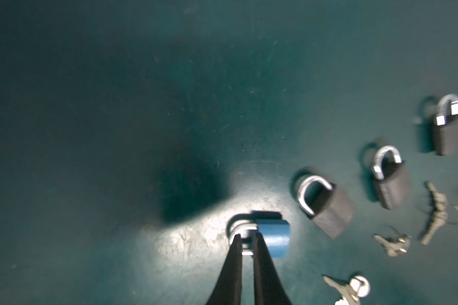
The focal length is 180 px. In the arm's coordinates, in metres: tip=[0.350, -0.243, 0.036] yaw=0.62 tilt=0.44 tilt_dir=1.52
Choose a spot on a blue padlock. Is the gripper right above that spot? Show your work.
Blue padlock: at (273, 229)
Spot straight below the gripper: (232, 216)
Gap right in the image ≈ 0.027 m
Gap up in the image ≈ -0.007 m
Image right, in the arm's axes = (cos(yaw), sin(yaw)) = (cos(0.62), sin(0.62)) = (0.814, 0.581)
Image up, in the arm's axes = (-sin(yaw), cos(yaw)) = (-0.581, 0.814)
Move = gap right × image right + gap up × image up = 0.027 × (0.814, 0.581) + (-0.007) × (-0.581, 0.814) = (0.026, 0.010) m
Goal = tip + move = (0.350, -0.243) + (0.026, 0.010) = (0.376, -0.233) m
Length of the move = √(0.026² + 0.010²) = 0.028 m
Lined up (within 0.02 m)? 0.028 ≥ 0.02, so no
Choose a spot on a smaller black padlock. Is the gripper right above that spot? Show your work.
Smaller black padlock: at (448, 130)
Spot straight below the gripper: (232, 216)
Gap right in the image ≈ 0.198 m
Gap up in the image ≈ 0.054 m
Image right, in the arm's axes = (cos(yaw), sin(yaw)) = (cos(0.62), sin(0.62)) = (0.814, 0.581)
Image up, in the arm's axes = (-sin(yaw), cos(yaw)) = (-0.581, 0.814)
Move = gap right × image right + gap up × image up = 0.198 × (0.814, 0.581) + 0.054 × (-0.581, 0.814) = (0.130, 0.159) m
Goal = tip + move = (0.350, -0.243) + (0.130, 0.159) = (0.480, -0.084) m
Length of the move = √(0.130² + 0.159²) = 0.205 m
Lined up (within 0.02 m)? 0.205 ≥ 0.02, so no
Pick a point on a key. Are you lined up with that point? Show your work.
Key: at (440, 218)
Spot straight below the gripper: (232, 216)
Gap right in the image ≈ 0.223 m
Gap up in the image ≈ -0.034 m
Image right, in the arm's axes = (cos(yaw), sin(yaw)) = (cos(0.62), sin(0.62)) = (0.814, 0.581)
Image up, in the arm's axes = (-sin(yaw), cos(yaw)) = (-0.581, 0.814)
Move = gap right × image right + gap up × image up = 0.223 × (0.814, 0.581) + (-0.034) × (-0.581, 0.814) = (0.201, 0.102) m
Goal = tip + move = (0.350, -0.243) + (0.201, 0.102) = (0.551, -0.141) m
Length of the move = √(0.201² + 0.102²) = 0.225 m
Lined up (within 0.02 m)? 0.225 ≥ 0.02, so no
